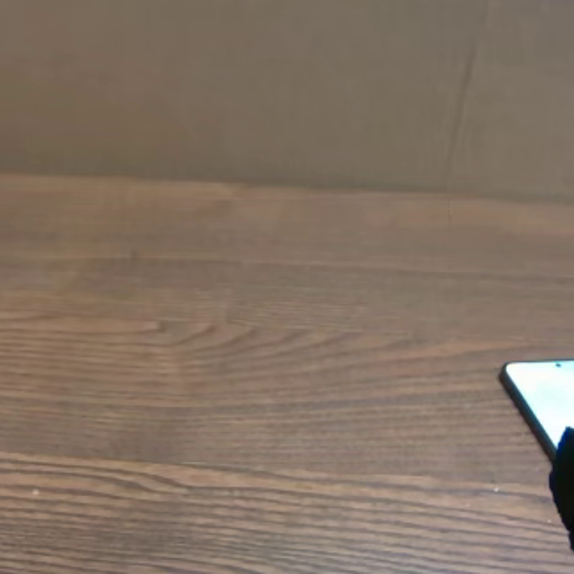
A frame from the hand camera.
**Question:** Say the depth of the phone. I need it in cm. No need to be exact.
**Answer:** 34 centimetres

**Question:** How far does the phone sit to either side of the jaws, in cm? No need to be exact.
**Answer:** 19 centimetres right

